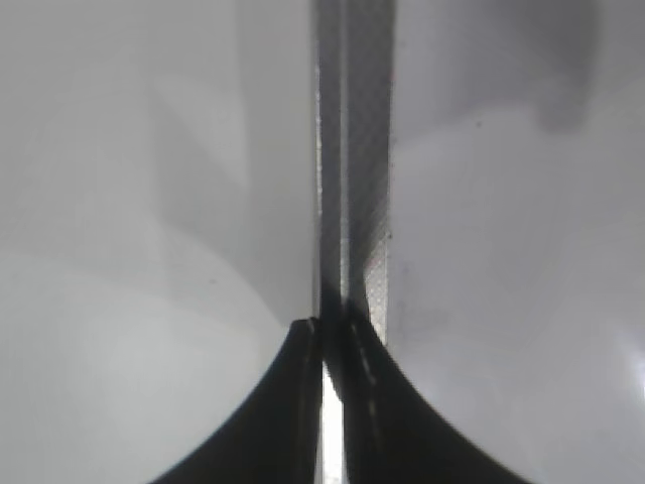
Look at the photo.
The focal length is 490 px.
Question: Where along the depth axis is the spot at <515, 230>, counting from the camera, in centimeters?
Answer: Approx. 12.2 cm

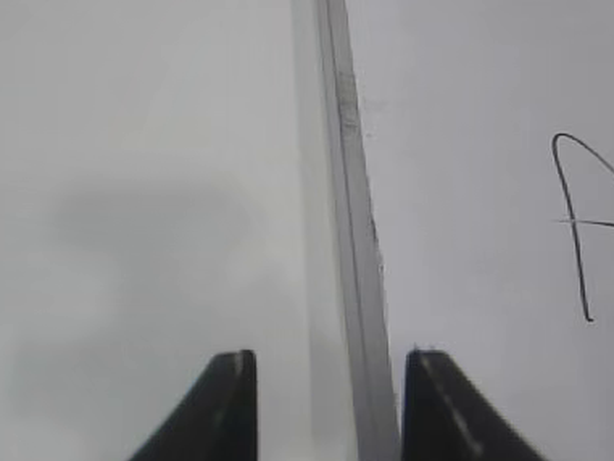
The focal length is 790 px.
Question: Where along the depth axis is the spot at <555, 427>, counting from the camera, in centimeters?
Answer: Approx. 31.5 cm

